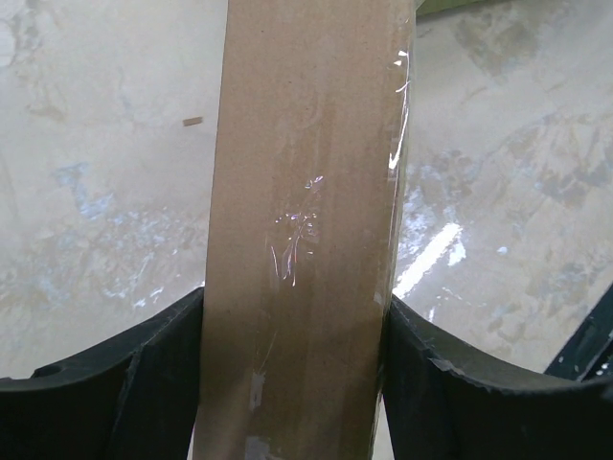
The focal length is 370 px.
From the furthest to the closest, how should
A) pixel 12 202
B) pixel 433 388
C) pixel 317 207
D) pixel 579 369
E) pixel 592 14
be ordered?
1. pixel 592 14
2. pixel 579 369
3. pixel 12 202
4. pixel 317 207
5. pixel 433 388

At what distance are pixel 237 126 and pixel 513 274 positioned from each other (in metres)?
0.34

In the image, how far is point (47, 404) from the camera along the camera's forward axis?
5.3 centimetres

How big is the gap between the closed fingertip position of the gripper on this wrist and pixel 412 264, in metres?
0.23

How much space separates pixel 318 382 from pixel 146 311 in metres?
0.26

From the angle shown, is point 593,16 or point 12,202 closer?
point 12,202

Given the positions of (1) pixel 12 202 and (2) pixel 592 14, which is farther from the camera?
(2) pixel 592 14

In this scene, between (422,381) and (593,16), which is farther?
(593,16)

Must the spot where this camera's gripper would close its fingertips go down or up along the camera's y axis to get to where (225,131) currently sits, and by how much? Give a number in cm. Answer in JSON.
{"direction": "up", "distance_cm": 5.7}

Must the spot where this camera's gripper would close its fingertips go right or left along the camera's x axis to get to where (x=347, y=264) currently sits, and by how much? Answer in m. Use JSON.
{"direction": "right", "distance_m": 0.019}

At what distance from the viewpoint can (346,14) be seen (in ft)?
0.38

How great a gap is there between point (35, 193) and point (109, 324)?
0.446ft

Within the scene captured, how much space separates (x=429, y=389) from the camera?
7.9 cm

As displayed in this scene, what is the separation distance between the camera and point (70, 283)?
32.8 cm

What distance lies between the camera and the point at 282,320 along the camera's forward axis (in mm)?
119

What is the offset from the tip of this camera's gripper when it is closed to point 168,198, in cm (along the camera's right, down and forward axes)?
(-12.5, -5.6, 19.4)

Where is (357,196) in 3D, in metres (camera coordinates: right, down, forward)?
(0.014, -0.011, 0.116)

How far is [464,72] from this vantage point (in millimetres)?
380

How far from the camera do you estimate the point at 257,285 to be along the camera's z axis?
0.395 feet

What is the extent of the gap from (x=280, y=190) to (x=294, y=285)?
0.03 meters

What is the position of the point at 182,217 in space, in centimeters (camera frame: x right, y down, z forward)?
(-12.0, -1.5, 34.2)

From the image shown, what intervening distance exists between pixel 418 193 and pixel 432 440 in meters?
0.31

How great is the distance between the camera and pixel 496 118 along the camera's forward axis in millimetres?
379

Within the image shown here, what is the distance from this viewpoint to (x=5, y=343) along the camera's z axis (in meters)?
0.32

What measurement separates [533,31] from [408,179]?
0.22 metres

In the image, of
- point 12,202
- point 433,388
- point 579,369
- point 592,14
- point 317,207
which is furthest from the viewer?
point 592,14

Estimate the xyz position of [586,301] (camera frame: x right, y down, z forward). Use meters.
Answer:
(0.275, 0.069, 0.371)
